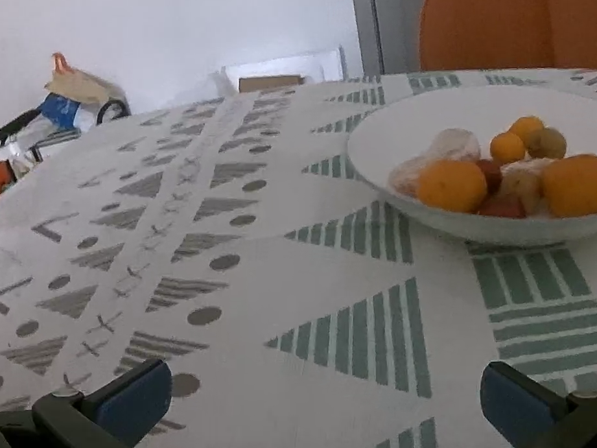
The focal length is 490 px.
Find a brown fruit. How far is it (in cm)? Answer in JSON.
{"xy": [548, 142], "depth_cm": 28.6}
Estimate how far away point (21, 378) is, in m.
0.216
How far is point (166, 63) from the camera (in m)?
1.731
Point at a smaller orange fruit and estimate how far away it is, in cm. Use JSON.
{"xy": [505, 148], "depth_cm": 29.2}
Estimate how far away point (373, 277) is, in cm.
24.2
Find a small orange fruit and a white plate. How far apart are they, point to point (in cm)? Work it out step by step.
Small orange fruit: at (455, 187), depth ≈ 24.4 cm
White plate: at (400, 131), depth ≈ 33.2 cm
Gap across the image ≈ 5.3 cm
Depth gap = 33.2 - 24.4 = 8.8 cm
Total distance = √(gap across the image² + depth gap²) = √(5.3² + 8.8²) = 10.3 cm
